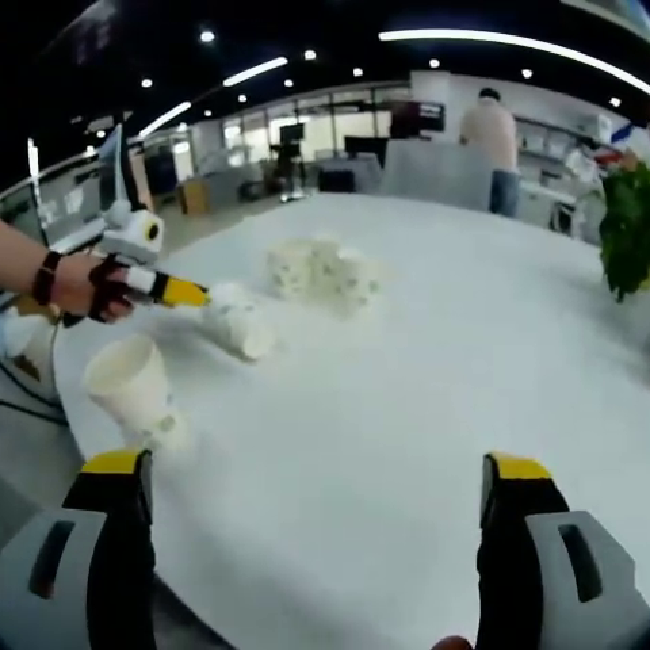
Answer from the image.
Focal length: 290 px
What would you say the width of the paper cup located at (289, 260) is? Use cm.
approx. 6.5 cm
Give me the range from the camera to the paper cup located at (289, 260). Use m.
approx. 0.399 m
